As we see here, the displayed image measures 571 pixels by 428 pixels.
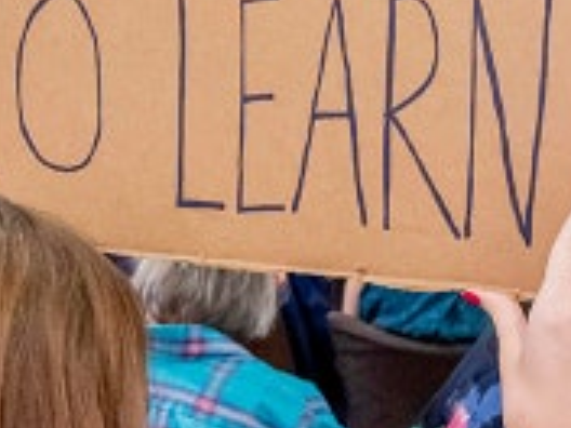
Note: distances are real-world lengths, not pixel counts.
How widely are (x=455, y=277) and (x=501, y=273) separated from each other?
0.10ft

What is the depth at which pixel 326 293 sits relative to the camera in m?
2.97

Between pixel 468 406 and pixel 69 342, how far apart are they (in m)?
0.95

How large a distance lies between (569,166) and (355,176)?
0.14 metres

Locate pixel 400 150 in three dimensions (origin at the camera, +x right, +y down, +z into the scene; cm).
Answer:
(7, -4, 89)

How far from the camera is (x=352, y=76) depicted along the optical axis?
35.8 inches

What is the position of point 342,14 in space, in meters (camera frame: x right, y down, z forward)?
(0.04, -0.12, 0.91)

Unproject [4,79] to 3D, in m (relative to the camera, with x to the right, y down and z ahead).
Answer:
(-0.18, -0.09, 1.02)

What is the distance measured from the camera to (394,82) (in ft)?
2.92

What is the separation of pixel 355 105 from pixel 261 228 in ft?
0.34

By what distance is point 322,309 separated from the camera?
288cm

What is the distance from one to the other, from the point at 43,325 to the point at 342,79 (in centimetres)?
27

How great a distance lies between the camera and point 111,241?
1.00m

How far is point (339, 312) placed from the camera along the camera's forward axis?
9.39 feet

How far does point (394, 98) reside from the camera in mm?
891

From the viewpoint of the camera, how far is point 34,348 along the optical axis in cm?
72

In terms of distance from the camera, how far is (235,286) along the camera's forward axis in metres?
1.92

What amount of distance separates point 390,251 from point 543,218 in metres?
0.11
